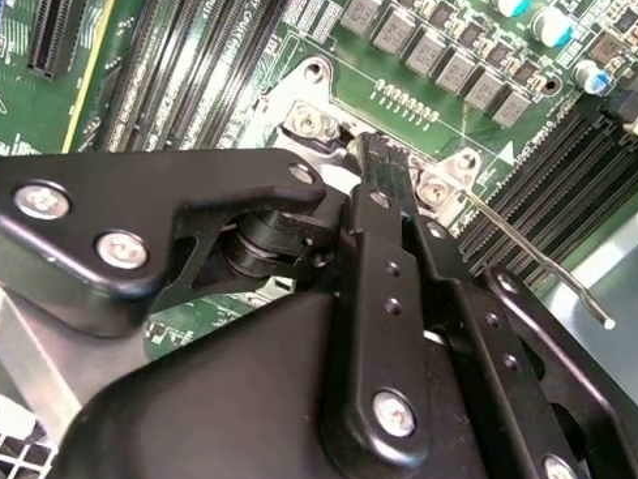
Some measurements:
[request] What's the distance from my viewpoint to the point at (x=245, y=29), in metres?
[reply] 0.147 m.
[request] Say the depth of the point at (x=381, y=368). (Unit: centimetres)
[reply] 7.4 cm.
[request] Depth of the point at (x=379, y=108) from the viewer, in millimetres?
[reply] 161 mm.
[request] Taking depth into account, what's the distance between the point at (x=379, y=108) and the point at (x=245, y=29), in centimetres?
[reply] 4.5 cm.
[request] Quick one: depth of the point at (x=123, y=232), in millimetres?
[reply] 78 mm.
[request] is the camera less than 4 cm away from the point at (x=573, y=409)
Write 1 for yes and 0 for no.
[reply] 0
